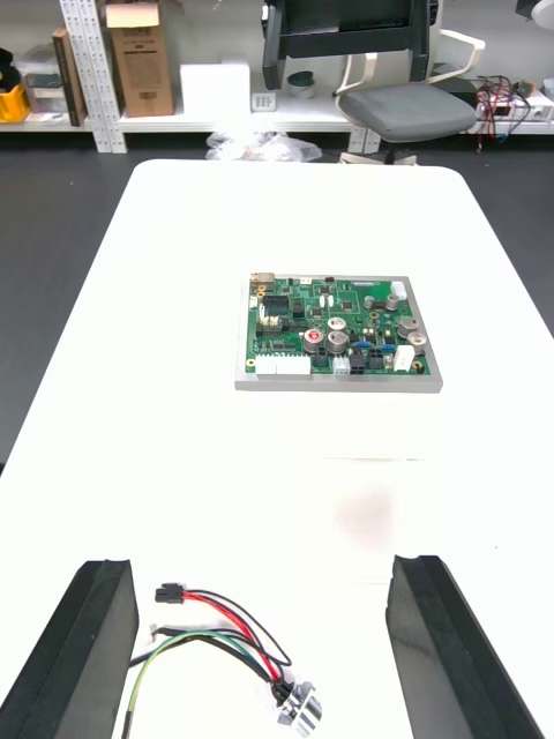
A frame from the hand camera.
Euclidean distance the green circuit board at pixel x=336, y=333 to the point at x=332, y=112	256.3 cm
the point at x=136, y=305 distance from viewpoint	69.9 cm
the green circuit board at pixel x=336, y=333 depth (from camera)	44.7 cm
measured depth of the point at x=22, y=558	44.1 cm
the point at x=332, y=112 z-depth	256.1 cm
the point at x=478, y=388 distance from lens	61.1 cm
